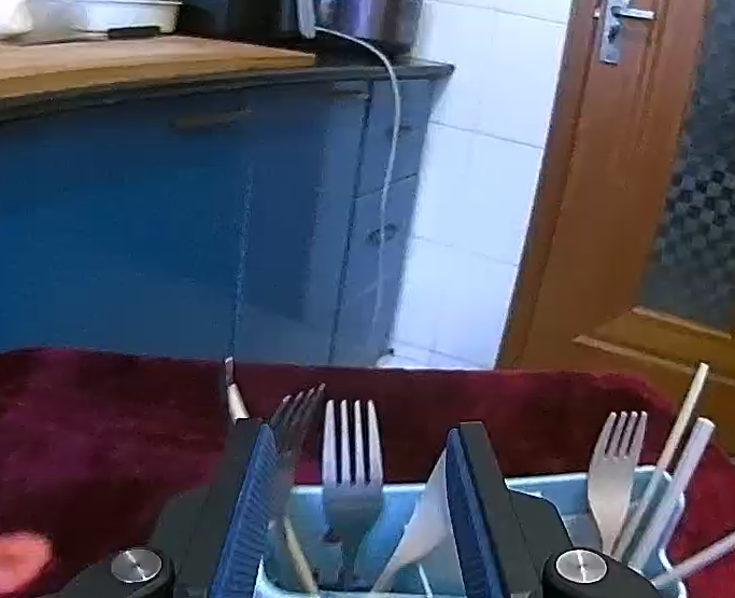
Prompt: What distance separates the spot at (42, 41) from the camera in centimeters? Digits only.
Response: 77.8

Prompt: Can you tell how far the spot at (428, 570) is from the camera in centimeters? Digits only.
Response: 24.8

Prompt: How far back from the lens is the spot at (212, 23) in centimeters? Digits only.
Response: 104.6

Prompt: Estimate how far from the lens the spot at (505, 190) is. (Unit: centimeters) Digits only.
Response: 155.1

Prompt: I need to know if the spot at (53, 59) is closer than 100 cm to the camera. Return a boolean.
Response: True

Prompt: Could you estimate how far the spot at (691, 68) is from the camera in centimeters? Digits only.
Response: 126.1

